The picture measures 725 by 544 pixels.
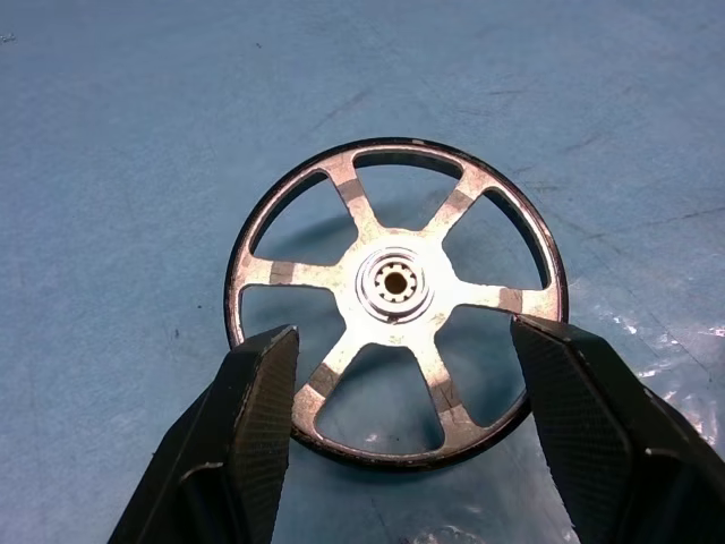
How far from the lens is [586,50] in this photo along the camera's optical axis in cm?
21.2

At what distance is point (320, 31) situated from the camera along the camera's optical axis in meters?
0.222

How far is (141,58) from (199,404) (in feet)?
0.673

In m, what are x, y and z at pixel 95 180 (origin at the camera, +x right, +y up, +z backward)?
(-0.106, 0.038, -0.174)

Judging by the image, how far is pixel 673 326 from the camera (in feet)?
0.460

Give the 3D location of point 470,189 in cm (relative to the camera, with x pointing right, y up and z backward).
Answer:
(2.9, 2.3, -12.0)

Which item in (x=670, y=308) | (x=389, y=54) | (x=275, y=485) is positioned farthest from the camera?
(x=389, y=54)

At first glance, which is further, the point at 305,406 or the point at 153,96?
the point at 153,96

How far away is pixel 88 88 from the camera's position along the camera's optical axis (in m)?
0.201

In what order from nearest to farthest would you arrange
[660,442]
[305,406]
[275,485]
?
1. [660,442]
2. [275,485]
3. [305,406]

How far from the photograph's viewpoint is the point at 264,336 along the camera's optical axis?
3.81 inches

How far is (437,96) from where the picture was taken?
0.196 meters

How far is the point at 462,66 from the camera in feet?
0.677

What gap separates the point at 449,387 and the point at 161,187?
133 mm

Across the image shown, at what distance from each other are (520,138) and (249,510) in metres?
0.169

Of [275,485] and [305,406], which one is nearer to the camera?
[275,485]

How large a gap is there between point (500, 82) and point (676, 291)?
116 millimetres

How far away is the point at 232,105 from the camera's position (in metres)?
0.195

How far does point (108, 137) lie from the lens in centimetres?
18.6

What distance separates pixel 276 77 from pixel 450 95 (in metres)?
0.080

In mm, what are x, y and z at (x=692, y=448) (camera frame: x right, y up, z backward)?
(46, -24, -61)

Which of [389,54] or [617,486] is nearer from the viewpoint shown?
[617,486]

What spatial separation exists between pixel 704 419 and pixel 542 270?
6.7 cm
